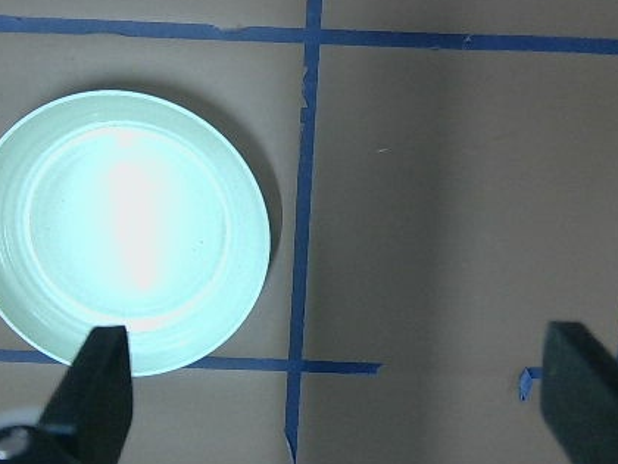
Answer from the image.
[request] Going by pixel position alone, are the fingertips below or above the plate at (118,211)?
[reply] below
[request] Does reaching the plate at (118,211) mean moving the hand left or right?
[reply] left
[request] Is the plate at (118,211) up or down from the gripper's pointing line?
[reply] down
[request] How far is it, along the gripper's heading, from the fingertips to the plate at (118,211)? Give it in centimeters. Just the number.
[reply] 30.0
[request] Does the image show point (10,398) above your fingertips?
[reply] no
